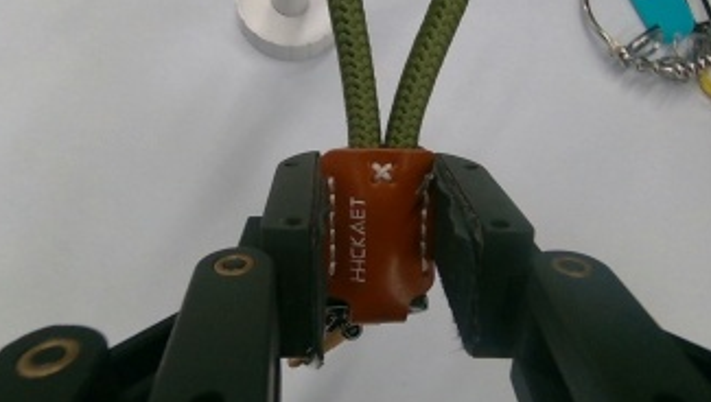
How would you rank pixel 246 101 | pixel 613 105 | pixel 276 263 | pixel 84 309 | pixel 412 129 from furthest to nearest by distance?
pixel 613 105, pixel 246 101, pixel 84 309, pixel 412 129, pixel 276 263

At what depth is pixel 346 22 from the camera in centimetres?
9.7

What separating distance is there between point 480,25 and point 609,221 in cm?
13.5

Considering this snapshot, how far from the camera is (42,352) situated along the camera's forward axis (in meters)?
0.060

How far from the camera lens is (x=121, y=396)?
0.063m

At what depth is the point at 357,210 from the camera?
9.7 cm

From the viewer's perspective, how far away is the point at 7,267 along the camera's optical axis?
0.729 feet

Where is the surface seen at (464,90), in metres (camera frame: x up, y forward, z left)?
(0.063, 0.271, -0.062)

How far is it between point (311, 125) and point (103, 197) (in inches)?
4.38

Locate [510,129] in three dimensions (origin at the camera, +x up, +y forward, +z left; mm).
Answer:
(40, 270, -88)

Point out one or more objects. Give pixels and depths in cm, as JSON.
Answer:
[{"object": "brown tag", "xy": [381, 234], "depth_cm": 9.7}]

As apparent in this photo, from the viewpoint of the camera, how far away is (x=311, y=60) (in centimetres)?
26.2

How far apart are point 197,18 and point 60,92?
0.081 m

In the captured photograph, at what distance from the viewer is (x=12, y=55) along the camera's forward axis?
0.789ft

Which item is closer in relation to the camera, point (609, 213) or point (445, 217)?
point (445, 217)

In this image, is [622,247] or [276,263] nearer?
[276,263]

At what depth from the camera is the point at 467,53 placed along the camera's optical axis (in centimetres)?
27.5
